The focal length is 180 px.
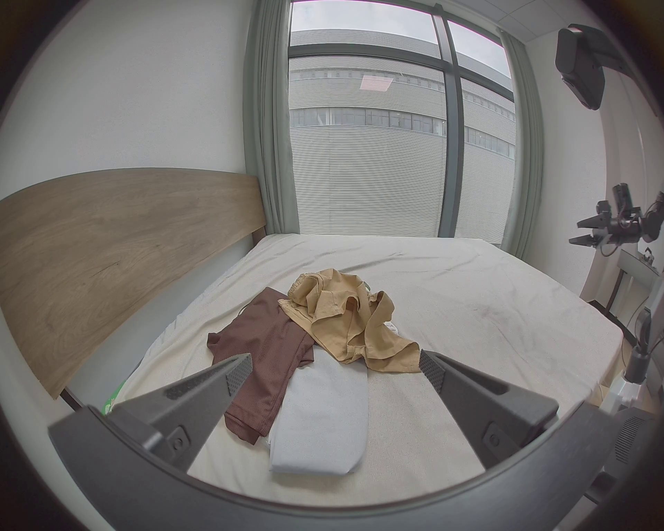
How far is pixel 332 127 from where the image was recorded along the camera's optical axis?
1223 millimetres

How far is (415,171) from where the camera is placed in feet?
4.43

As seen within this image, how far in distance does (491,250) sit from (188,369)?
5.825 ft

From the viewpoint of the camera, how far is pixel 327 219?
1.49m

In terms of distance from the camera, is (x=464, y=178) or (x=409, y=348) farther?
(x=464, y=178)

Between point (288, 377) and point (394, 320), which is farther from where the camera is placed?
point (394, 320)

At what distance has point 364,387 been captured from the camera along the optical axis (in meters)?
0.31

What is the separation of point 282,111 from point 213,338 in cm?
140.7

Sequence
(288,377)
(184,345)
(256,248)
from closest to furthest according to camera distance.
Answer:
(288,377), (184,345), (256,248)

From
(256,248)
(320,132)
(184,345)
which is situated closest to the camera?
(184,345)

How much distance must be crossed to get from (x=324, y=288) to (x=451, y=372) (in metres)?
0.42

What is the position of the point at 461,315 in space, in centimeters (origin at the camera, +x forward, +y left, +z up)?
(49.6, -42.0, -16.1)

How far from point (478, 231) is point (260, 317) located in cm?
195.8

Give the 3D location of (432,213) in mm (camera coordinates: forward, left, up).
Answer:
(1489, -924, 477)

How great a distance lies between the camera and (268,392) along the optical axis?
0.26 m

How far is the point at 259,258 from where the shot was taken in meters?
0.92

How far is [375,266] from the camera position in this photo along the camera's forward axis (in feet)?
2.76

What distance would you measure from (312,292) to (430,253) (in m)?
0.87

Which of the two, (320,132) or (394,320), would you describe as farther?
(320,132)

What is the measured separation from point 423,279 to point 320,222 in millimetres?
1012

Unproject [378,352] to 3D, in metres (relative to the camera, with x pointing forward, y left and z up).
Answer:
(0.367, -0.103, -0.192)

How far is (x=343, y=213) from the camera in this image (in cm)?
147.5

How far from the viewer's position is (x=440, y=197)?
4.704 ft
